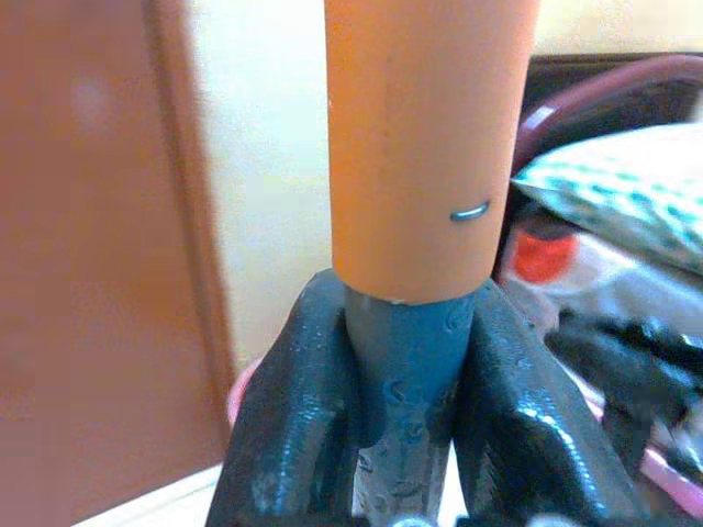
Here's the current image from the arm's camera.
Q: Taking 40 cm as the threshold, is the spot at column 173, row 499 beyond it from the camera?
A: Yes
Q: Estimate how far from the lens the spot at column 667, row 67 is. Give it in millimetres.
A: Depth: 839 mm.
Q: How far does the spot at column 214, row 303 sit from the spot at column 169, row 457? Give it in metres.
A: Looks like 0.341 m.
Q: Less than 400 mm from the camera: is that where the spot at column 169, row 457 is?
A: No
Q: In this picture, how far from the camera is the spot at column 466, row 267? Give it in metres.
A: About 0.060 m.
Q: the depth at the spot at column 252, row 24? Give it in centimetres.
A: Close to 56.7 cm.
